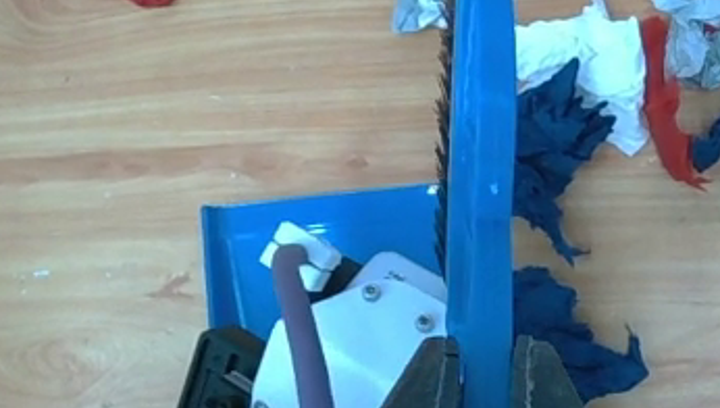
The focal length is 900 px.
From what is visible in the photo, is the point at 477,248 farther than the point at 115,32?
No

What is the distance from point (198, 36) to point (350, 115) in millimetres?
90

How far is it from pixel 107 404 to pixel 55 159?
0.421 ft

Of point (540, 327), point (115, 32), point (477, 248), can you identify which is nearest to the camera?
point (477, 248)

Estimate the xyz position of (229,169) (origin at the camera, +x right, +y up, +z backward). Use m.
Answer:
(-0.061, 0.016, -0.450)

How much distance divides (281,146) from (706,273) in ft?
0.683

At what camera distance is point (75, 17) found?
0.487 metres

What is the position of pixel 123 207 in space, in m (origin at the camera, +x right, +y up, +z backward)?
(-0.116, -0.002, -0.467)

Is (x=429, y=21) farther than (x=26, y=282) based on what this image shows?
No

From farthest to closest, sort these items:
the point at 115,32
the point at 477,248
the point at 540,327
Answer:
the point at 115,32
the point at 540,327
the point at 477,248

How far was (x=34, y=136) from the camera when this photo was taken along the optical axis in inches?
19.19

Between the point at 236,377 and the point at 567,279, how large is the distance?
0.516ft

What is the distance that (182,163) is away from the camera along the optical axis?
0.459 meters

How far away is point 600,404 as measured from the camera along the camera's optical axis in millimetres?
382

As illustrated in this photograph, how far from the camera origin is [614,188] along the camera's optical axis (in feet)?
1.279

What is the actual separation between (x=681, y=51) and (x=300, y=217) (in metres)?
0.189

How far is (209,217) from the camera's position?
444mm

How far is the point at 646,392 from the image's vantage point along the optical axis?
1.231 ft

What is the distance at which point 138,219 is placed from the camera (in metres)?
0.463

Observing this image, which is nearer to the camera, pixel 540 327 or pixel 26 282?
pixel 540 327

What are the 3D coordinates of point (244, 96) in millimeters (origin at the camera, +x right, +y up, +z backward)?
(-54, 52, -452)

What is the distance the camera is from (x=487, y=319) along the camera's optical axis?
128 mm

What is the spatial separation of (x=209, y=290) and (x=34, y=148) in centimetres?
13.0
